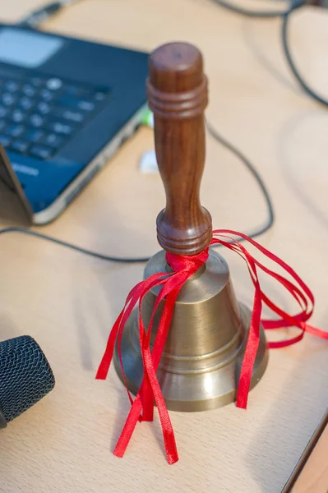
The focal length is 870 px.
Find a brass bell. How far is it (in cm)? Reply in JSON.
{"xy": [188, 232], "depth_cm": 47.5}
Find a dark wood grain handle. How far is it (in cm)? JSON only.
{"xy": [180, 145], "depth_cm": 43.4}
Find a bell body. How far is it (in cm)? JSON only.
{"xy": [195, 340], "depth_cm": 51.7}
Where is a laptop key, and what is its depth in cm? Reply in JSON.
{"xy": [76, 103], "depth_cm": 74.5}
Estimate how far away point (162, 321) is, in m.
0.506
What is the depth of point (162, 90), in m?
0.418
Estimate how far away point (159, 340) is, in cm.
51.0
